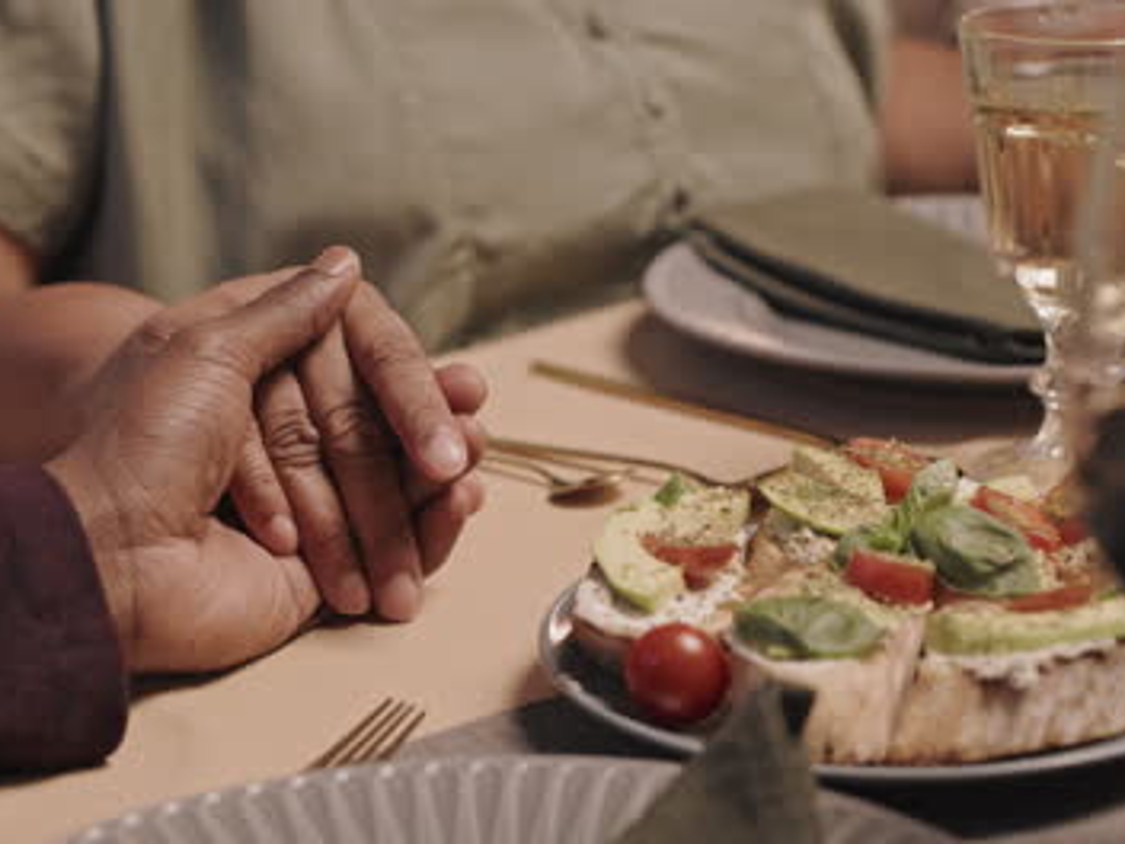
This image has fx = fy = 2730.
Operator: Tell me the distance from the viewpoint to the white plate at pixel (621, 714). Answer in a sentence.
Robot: The range from the camera to the white plate at pixel (621, 714) is 880 mm.
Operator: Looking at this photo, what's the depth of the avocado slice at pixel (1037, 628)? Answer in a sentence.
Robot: Relative to the camera, the avocado slice at pixel (1037, 628) sits at a depth of 856 mm.
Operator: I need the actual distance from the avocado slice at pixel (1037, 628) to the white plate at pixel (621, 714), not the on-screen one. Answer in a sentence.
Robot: The estimated distance from the white plate at pixel (621, 714) to the avocado slice at pixel (1037, 628) is 135 mm.
